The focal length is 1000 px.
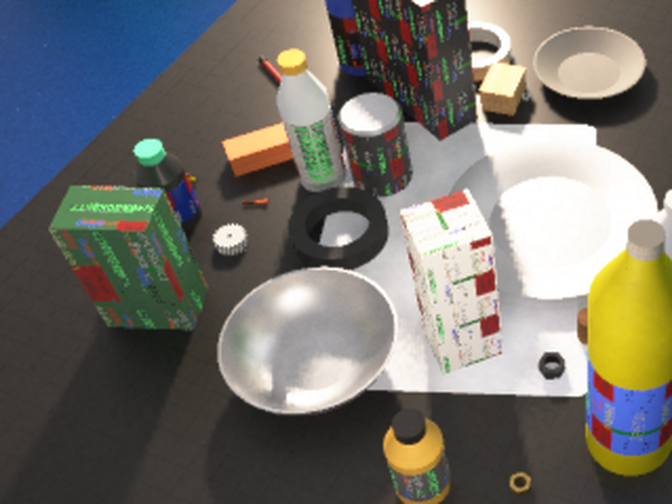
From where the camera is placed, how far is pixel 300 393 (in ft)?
3.52

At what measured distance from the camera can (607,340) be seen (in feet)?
2.60

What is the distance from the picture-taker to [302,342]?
3.661 ft

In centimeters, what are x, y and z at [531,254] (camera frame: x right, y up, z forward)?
(22.4, -0.2, 113.7)

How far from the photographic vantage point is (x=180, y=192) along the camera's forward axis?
4.018ft

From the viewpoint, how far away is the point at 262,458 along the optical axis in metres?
1.04

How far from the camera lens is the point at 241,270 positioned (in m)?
1.21

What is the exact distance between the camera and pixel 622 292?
2.500 feet

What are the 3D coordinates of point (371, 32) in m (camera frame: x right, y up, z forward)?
(0.047, 0.280, 1.296)

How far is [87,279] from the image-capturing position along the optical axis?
1.12 m

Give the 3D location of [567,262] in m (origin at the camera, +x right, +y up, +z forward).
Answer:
(0.263, -0.012, 1.119)

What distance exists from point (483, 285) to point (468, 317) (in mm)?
45

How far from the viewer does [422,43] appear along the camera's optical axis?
118.3 centimetres

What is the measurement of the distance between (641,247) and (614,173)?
0.48 meters
